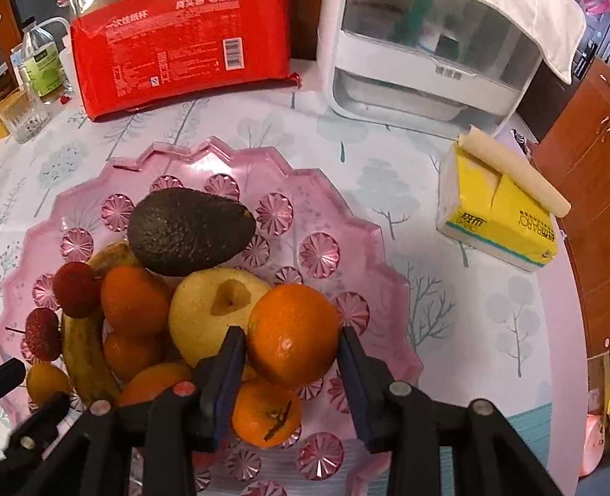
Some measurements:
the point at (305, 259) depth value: 190 mm
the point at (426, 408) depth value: 64 mm
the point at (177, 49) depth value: 256 mm
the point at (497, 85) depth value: 233 mm
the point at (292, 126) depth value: 307 mm
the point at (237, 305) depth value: 147 mm
